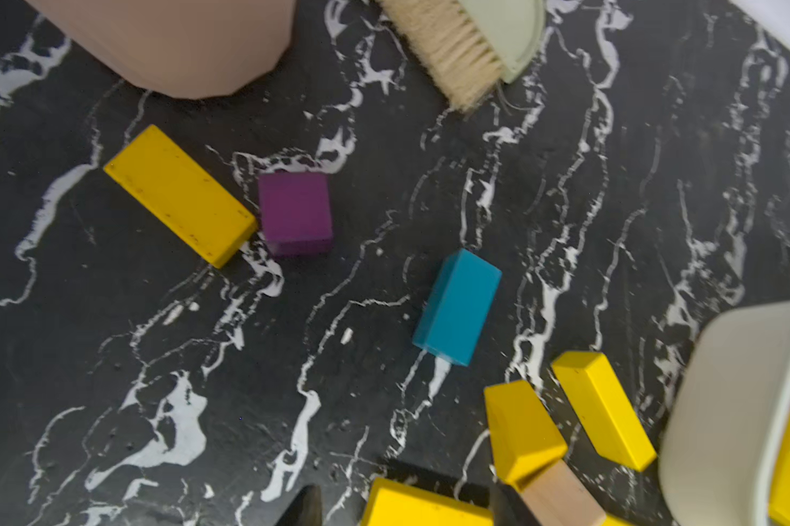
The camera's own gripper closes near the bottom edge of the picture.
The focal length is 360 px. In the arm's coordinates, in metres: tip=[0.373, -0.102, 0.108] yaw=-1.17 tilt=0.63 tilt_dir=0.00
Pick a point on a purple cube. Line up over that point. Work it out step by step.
Purple cube: at (294, 212)
Where the gripper would land: (358, 424)
Offset right in the picture ~ -0.034 m
Offset up in the picture ~ 0.094 m
Picture right, in the arm's axes = (cos(yaw), sin(yaw)) = (cos(-1.17), sin(-1.17)) = (0.390, -0.921)
Picture up, in the arm's axes = (-sin(yaw), cos(yaw)) = (0.921, 0.390)
Move = offset right * picture right + offset up * picture up = -0.034 * (0.390, -0.921) + 0.094 * (0.921, 0.390) = (0.073, 0.068) m
Target = tip + move = (0.373, -0.102) + (0.073, 0.068) = (0.446, -0.034) m
Length of the move = sqrt(0.073**2 + 0.068**2) = 0.100 m
Already lined up (within 0.02 m)? 0.100 >= 0.02, so no
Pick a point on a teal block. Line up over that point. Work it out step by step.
Teal block: at (457, 308)
Where the gripper would land: (358, 424)
Offset right in the picture ~ 0.044 m
Offset up in the picture ~ 0.055 m
Picture right, in the arm's axes = (cos(yaw), sin(yaw)) = (cos(-1.17), sin(-1.17)) = (0.390, -0.921)
Picture up, in the arm's axes = (-sin(yaw), cos(yaw)) = (0.921, 0.390)
Move = offset right * picture right + offset up * picture up = 0.044 * (0.390, -0.921) + 0.055 * (0.921, 0.390) = (0.068, -0.019) m
Target = tip + move = (0.373, -0.102) + (0.068, -0.019) = (0.441, -0.121) m
Length of the move = sqrt(0.068**2 + (-0.019)**2) = 0.071 m
Already lined up (within 0.02 m)? 0.071 >= 0.02, so no
